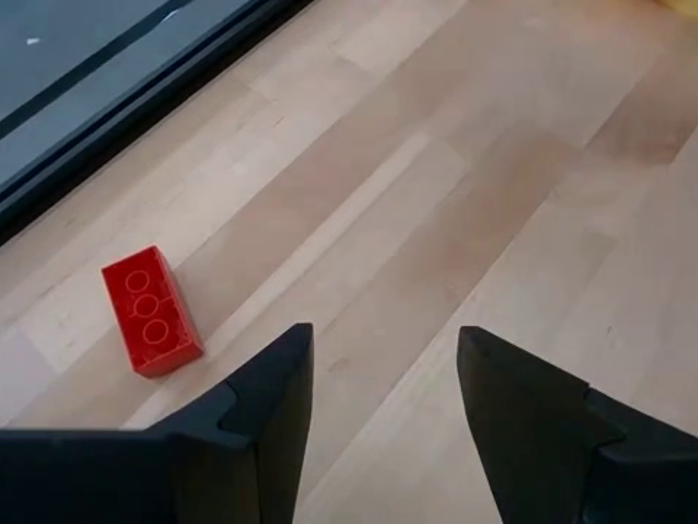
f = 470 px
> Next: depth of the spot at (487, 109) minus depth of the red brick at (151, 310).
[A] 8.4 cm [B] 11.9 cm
A
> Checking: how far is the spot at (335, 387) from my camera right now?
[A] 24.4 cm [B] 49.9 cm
A
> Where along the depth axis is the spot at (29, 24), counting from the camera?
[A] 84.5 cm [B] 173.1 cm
B
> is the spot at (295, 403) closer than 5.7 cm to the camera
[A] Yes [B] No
B
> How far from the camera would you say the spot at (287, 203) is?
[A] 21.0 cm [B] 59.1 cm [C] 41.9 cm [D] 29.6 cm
D
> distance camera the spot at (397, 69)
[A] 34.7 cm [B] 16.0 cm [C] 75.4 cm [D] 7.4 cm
A
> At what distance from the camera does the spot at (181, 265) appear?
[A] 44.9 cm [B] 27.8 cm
B
